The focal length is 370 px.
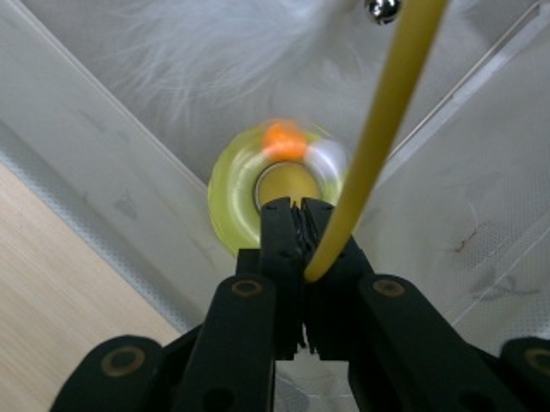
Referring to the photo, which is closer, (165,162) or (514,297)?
(514,297)

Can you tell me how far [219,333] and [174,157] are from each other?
239mm

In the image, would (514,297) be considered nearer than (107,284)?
Yes

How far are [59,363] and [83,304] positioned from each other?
2.32 inches

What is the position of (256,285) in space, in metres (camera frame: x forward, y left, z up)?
(0.076, 0.004, -0.016)

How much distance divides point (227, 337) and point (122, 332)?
11.35 inches

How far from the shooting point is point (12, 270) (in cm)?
29.9

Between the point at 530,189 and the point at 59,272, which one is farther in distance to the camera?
the point at 59,272

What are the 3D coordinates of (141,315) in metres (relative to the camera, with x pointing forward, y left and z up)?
(0.307, 0.111, -0.091)

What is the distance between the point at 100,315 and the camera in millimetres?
306

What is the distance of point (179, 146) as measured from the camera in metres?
0.282

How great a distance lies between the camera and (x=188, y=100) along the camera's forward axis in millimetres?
277

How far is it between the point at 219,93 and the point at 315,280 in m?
0.223

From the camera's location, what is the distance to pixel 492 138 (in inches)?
8.04

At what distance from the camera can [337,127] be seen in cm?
28.4

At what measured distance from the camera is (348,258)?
84 millimetres

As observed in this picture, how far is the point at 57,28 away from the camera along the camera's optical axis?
0.266 m

